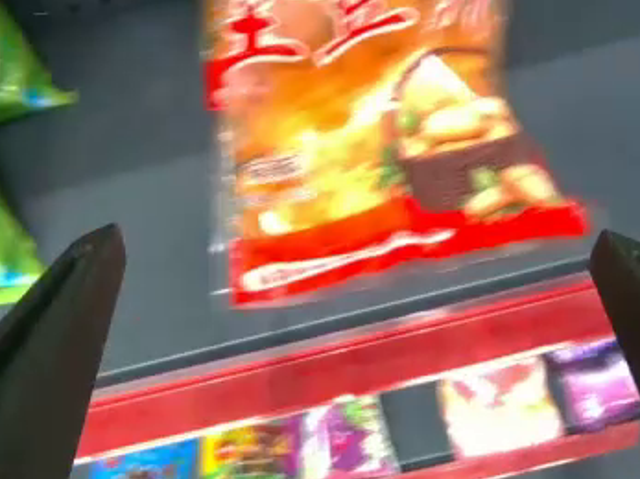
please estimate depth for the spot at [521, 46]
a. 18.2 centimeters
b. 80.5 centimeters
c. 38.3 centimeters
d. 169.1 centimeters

c.

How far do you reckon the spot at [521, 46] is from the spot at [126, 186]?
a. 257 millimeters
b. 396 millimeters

a.

